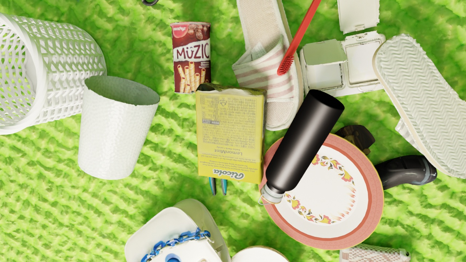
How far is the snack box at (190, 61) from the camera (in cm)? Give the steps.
Edge pixels: (190, 21), (190, 93)
Real size ≈ 12.8 cm
Size in the image = 93 - 21 = 72 px
Focal length ≈ 330 px
Depth = focal length * real size / size in the image = 330 * 12.8 / 72 = 58.7 cm
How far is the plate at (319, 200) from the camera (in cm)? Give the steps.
Edge pixels: (366, 156), (291, 237)
Real size ≈ 20.3 cm
Size in the image = sqrt((366 - 291)^2 + (237 - 156)^2) = 110 px
Depth = focal length * real size / size in the image = 330 * 20.3 / 110 = 60.9 cm
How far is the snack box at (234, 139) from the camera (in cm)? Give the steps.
Edge pixels: (231, 86), (231, 180)
Real size ≈ 16.7 cm
Size in the image = 180 - 86 = 94 px
Depth = focal length * real size / size in the image = 330 * 16.7 / 94 = 58.6 cm
